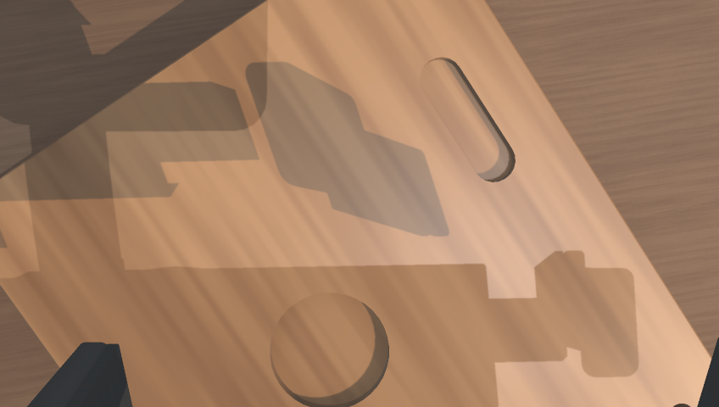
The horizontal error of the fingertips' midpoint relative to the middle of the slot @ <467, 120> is 5.2 cm.
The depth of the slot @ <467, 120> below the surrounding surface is 0.3 cm.
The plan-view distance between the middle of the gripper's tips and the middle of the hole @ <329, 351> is 1.9 cm.
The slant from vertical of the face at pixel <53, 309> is 90°.
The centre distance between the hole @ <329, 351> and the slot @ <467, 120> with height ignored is 6.7 cm.
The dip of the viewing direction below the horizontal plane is 87°.
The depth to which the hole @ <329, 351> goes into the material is 0.3 cm.
